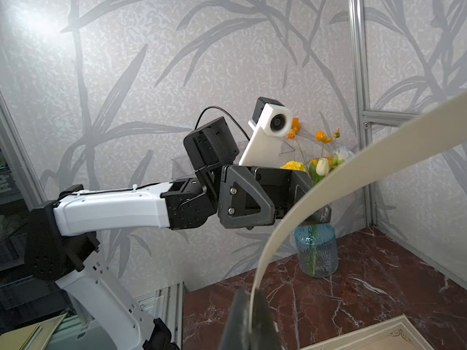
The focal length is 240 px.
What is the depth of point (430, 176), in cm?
66.5
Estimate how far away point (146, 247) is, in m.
0.783
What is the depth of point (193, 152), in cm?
35.4
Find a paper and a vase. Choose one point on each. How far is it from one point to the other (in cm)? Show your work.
Paper: at (386, 349), depth ≈ 51.3 cm
Vase: at (314, 237), depth ≈ 71.0 cm
Gap across the image ≈ 18.9 cm
Depth gap = 71.0 - 51.3 = 19.7 cm
Straight-line distance = √(gap across the image² + depth gap²) = √(18.9² + 19.7²) = 27.3 cm
